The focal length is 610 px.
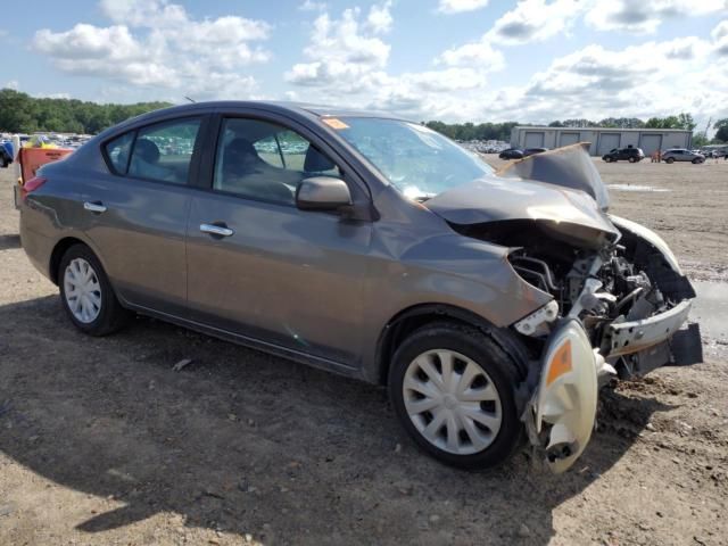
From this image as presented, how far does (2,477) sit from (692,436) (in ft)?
12.2

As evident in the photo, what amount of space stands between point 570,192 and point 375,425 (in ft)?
6.02

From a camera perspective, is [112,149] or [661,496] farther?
[112,149]

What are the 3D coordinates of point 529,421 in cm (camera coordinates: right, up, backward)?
(74, -66, -274)

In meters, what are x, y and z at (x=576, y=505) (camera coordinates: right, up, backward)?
(1.00, -1.10, -2.90)

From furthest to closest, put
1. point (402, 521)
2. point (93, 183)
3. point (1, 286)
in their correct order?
1. point (1, 286)
2. point (93, 183)
3. point (402, 521)

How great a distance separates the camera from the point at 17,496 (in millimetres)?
2918

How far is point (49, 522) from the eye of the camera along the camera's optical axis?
8.97ft

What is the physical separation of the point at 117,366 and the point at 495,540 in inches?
117

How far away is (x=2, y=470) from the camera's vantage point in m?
3.13

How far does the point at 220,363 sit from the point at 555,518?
263cm

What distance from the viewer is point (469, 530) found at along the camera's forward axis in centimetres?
272

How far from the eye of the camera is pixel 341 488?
3.01 m

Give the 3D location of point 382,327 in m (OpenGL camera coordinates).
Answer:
(0.10, -0.29, -3.30)

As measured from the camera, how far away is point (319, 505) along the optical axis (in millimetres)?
2871

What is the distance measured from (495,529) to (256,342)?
72.6 inches

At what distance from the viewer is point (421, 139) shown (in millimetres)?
4211

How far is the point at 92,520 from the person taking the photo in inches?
108

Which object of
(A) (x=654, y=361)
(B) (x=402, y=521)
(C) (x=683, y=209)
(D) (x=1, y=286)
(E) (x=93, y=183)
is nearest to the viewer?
(B) (x=402, y=521)

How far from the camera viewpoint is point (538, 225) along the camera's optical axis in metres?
3.23

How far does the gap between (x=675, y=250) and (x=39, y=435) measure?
810 centimetres

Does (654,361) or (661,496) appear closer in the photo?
(661,496)

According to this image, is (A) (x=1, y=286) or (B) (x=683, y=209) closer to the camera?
(A) (x=1, y=286)
